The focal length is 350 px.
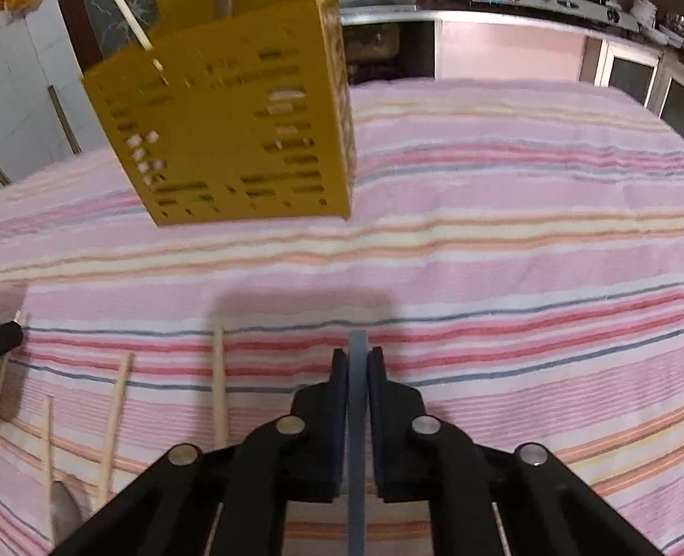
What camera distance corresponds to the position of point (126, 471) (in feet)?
0.414

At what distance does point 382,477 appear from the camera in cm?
6.7

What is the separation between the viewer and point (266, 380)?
0.492 ft

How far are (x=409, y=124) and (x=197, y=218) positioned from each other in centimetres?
18.0

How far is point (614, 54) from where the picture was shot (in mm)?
690

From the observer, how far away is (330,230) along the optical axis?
207 mm

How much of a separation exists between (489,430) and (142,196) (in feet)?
0.826

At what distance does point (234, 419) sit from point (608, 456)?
0.164 meters

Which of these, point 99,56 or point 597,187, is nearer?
point 597,187

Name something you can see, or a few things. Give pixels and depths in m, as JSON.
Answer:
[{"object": "flat grey-blue utensil handle", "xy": [357, 490], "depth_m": 0.102}, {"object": "pink striped tablecloth", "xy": [525, 263], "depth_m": 0.169}, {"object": "yellow perforated plastic utensil holder", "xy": [235, 121], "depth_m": 0.168}]

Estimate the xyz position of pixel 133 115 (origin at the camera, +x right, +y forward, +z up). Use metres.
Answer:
(-0.124, 0.163, 0.094)

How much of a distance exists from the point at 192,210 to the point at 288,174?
0.078 m

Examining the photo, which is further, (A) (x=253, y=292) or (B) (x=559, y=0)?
(B) (x=559, y=0)

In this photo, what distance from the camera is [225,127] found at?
0.171 metres

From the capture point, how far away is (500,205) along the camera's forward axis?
0.643ft

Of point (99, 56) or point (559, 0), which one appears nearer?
point (559, 0)

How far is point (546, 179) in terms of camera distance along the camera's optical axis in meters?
0.207

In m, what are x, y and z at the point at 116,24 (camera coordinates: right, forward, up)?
(-0.999, 0.974, 1.083)
